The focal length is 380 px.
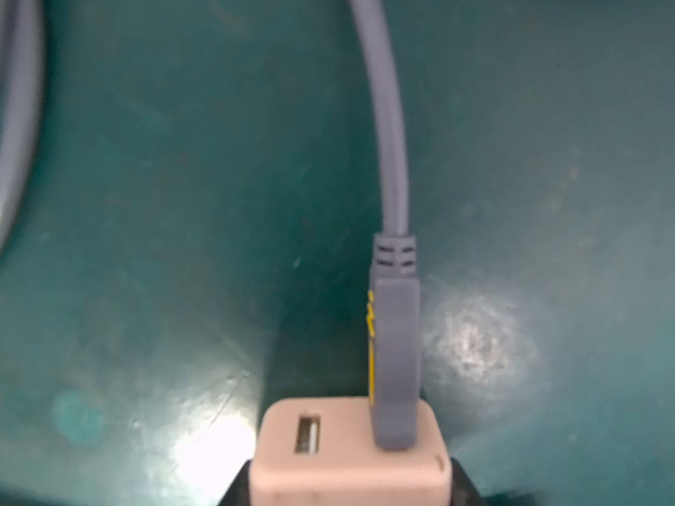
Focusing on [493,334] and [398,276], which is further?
[493,334]

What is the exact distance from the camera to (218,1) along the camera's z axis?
0.076m

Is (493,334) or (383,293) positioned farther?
(493,334)

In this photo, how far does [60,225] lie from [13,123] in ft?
0.066

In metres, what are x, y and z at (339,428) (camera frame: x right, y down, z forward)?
(0.001, 0.035, 0.081)

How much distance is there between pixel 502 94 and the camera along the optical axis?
8.0 centimetres

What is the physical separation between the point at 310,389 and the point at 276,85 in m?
0.066

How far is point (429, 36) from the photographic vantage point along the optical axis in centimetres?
7.7

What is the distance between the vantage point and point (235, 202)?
8.5 centimetres

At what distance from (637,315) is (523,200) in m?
0.042

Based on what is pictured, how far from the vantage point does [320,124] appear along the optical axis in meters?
0.081

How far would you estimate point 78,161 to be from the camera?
0.270 feet

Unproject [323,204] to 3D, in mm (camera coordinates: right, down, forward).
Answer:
(-3, -10, 85)

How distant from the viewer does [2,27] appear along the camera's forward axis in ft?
0.244

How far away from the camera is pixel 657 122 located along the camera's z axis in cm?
8.2

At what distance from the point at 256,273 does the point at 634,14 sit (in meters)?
0.093

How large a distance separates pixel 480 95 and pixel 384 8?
0.082 feet

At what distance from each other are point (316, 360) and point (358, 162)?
0.045 meters

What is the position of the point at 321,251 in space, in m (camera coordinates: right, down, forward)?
(-0.003, 0.000, 0.087)

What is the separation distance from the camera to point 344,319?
3.58 inches
